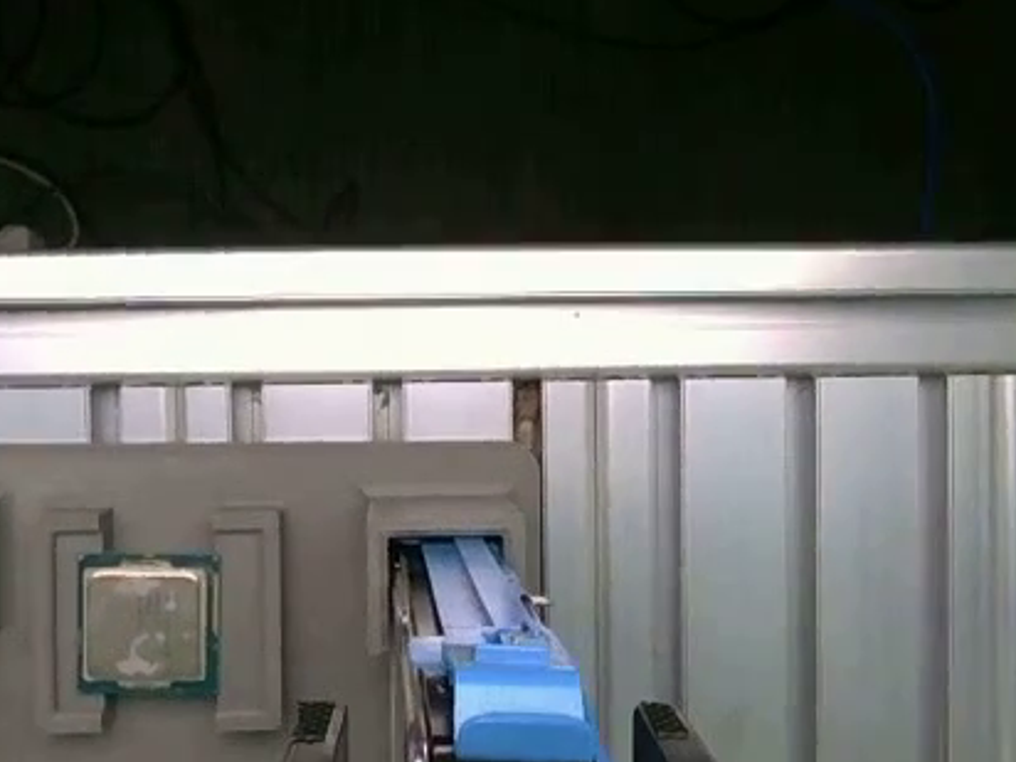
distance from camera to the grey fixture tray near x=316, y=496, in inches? 10.6 in
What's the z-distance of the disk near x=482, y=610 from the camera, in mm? 178 mm
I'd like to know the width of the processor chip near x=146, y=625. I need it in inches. 1.4 in
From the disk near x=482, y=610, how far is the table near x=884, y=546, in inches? 6.4 in
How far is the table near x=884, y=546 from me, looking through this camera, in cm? 28.5 cm
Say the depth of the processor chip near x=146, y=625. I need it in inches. 10.0 in
